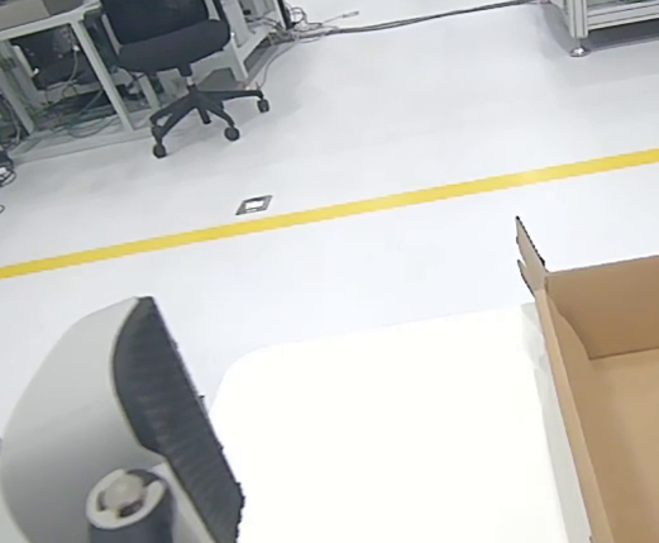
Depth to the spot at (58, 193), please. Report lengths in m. ~3.268 m.
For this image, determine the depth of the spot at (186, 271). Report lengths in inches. ~88.9 in.
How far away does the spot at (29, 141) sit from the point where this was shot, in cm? ~410.0 cm.
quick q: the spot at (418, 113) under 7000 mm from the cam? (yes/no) Yes.
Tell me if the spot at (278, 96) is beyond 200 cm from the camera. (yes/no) Yes.
